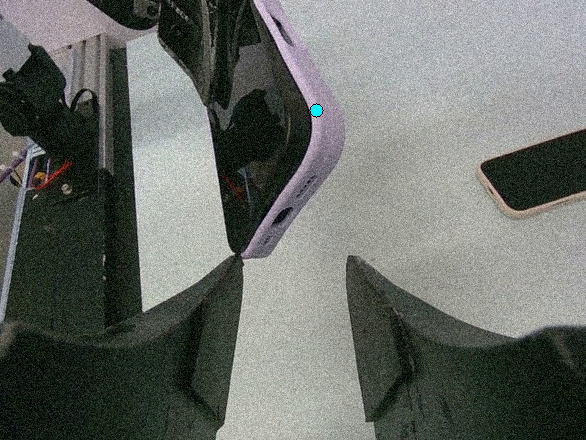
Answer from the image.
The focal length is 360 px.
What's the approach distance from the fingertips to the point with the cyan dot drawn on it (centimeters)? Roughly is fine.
The axial distance from the jaws to the point with the cyan dot drawn on it is 1 centimeter.
